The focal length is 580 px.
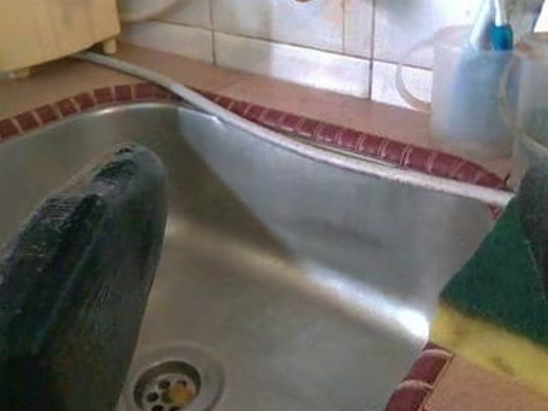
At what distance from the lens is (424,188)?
392 mm

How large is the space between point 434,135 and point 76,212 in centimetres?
37.7

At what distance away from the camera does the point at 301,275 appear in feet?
1.71

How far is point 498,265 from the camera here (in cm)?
26.1

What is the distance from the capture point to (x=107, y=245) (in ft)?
0.24

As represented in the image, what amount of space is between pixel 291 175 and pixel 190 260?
0.513 ft

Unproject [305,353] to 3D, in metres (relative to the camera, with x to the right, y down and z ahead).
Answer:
(0.026, 0.117, 0.473)

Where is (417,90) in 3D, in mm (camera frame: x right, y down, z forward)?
(121, -97, 468)

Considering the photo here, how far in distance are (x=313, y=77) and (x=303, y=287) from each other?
0.638 feet

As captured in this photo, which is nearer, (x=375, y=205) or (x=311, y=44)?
(x=375, y=205)

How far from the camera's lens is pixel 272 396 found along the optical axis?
1.455 ft

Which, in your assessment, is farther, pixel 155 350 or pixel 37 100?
pixel 37 100

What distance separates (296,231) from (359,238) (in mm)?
68

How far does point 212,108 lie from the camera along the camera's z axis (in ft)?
1.66

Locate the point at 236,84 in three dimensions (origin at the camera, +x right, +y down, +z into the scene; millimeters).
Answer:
(-36, -119, 554)

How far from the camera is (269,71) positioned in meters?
0.56

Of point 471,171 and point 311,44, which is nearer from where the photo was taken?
point 471,171

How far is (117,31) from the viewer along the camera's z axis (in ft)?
2.07

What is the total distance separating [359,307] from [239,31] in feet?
0.96

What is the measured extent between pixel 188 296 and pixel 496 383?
347 millimetres

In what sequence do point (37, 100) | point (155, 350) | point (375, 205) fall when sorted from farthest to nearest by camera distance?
1. point (37, 100)
2. point (155, 350)
3. point (375, 205)

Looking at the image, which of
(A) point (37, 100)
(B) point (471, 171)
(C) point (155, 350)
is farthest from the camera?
(A) point (37, 100)

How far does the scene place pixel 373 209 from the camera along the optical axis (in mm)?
437
